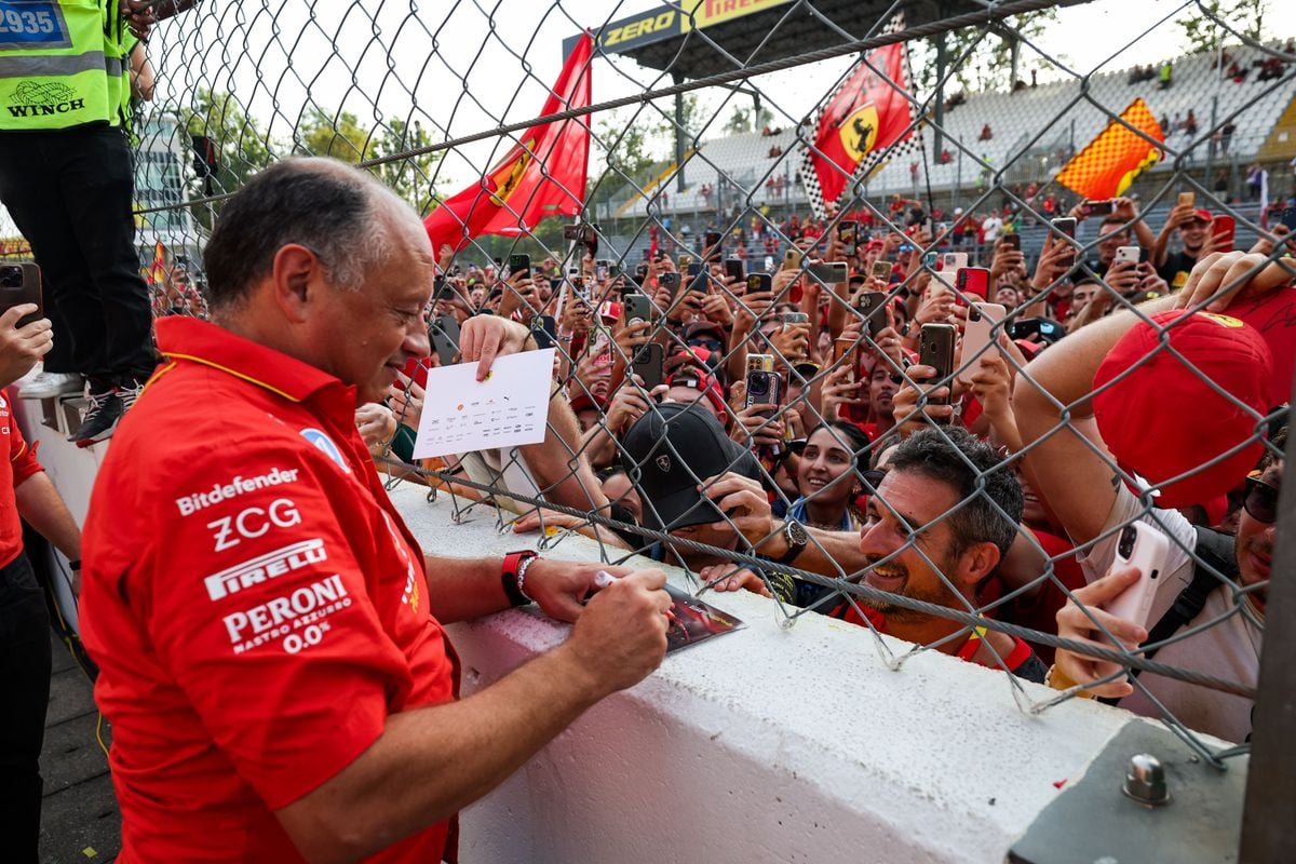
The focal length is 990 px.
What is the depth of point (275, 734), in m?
0.663
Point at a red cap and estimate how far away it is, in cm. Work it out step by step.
Location: (1185, 403)
Endpoints: (1164, 504), (1203, 312)
Size in the image = sqrt((1203 - 1164)**2 + (504 - 312)**2) = 196 px
Physical size ~ 19.4 cm
Depth = focal length * physical size / size in the image = 990 * 19.4 / 196 = 98.0 cm
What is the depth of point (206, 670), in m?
0.673
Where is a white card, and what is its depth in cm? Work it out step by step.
Location: (486, 406)
Endpoints: (419, 432), (552, 378)
Size in the image = sqrt((552 - 419)**2 + (432 - 378)**2) = 144 px
Physical size ~ 16.6 cm
Depth = focal length * physical size / size in the image = 990 * 16.6 / 144 = 114.1 cm
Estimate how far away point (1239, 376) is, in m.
0.938
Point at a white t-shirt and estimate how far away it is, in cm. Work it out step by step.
Location: (1197, 649)
Endpoints: (1123, 488), (1236, 740)
Size in the image = sqrt((1236 - 1123)**2 + (740 - 488)**2) = 276 px
Physical size ~ 30.5 cm
Depth = focal length * physical size / size in the image = 990 * 30.5 / 276 = 109.4 cm
